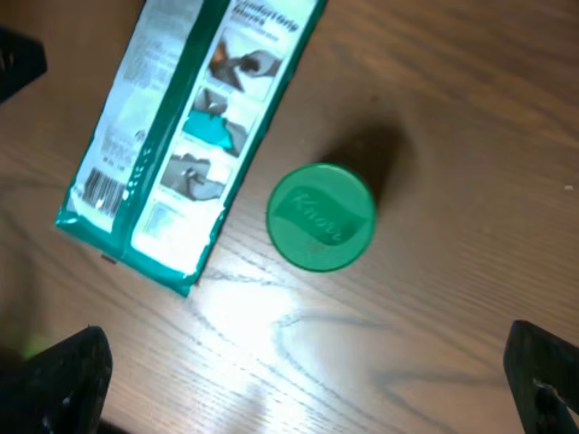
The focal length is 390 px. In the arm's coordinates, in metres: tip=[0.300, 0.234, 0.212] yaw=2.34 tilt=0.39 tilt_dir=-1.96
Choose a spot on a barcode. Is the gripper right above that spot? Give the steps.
Barcode: at (104, 191)
Where the gripper would land: (340, 258)
Gap right in the picture ≈ -0.204 m
Gap up in the picture ≈ 0.038 m
Picture right, in the arm's axes = (cos(yaw), sin(yaw)) = (cos(2.34), sin(2.34)) = (-0.696, 0.718)
Picture up, in the arm's axes = (-sin(yaw), cos(yaw)) = (-0.718, -0.696)
Move = gap right * picture right + gap up * picture up = -0.204 * (-0.696, 0.718) + 0.038 * (-0.718, -0.696) = (0.115, -0.173) m
New position = tip + move = (0.300, 0.234) + (0.115, -0.173) = (0.415, 0.061) m
Length of the move = sqrt(0.115^2 + (-0.173)^2) = 0.208 m
Lined up (within 0.02 m)? 0.208 >= 0.02, so no
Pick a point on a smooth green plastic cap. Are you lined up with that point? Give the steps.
Smooth green plastic cap: at (321, 210)
Where the gripper would land: (340, 258)
Gap right in the picture ≈ -0.012 m
Gap up in the picture ≈ 0.028 m
Picture right, in the arm's axes = (cos(yaw), sin(yaw)) = (cos(2.34), sin(2.34)) = (-0.696, 0.718)
Picture up, in the arm's axes = (-sin(yaw), cos(yaw)) = (-0.718, -0.696)
Move = gap right * picture right + gap up * picture up = -0.012 * (-0.696, 0.718) + 0.028 * (-0.718, -0.696) = (-0.012, -0.028) m
New position = tip + move = (0.300, 0.234) + (-0.012, -0.028) = (0.288, 0.206) m
Length of the move = sqrt((-0.012)^2 + (-0.028)^2) = 0.030 m
Lined up (within 0.02 m)? 0.030 >= 0.02, so no
